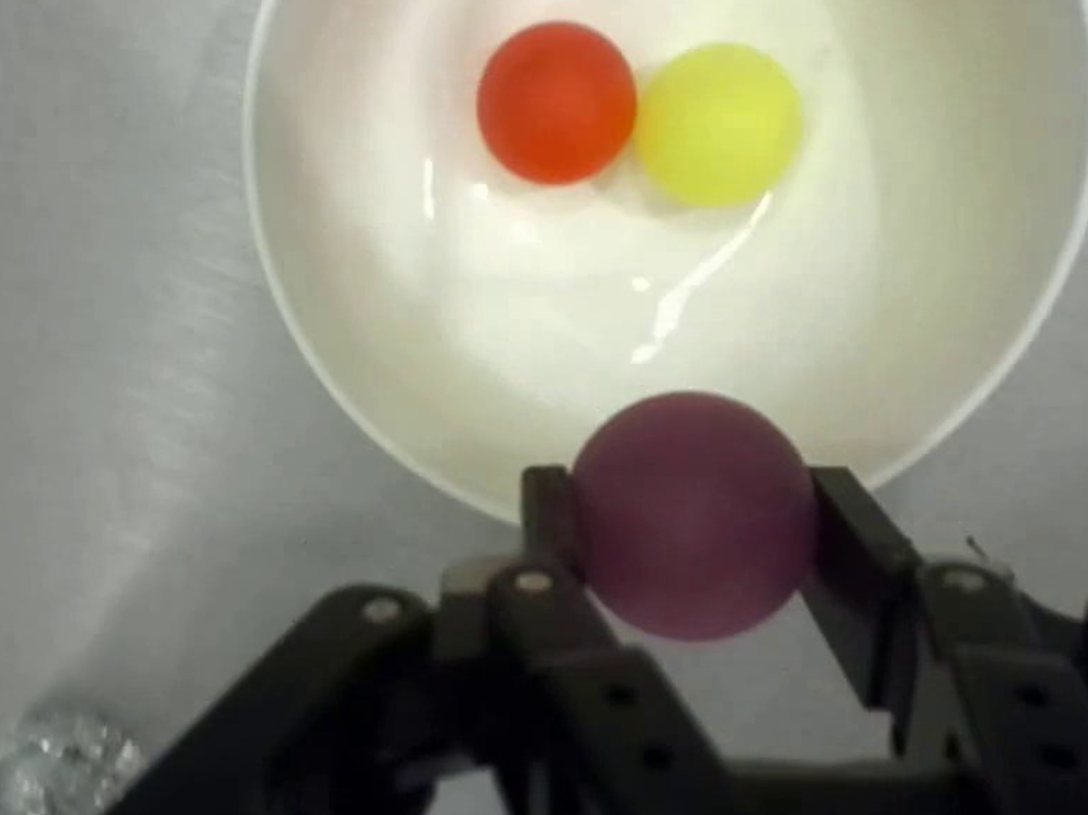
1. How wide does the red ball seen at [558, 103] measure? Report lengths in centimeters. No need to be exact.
4 cm
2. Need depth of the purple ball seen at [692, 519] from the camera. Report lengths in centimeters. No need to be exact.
15 cm
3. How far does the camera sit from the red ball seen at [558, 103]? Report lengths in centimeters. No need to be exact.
24 cm
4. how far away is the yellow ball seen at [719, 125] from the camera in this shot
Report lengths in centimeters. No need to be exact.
24 cm
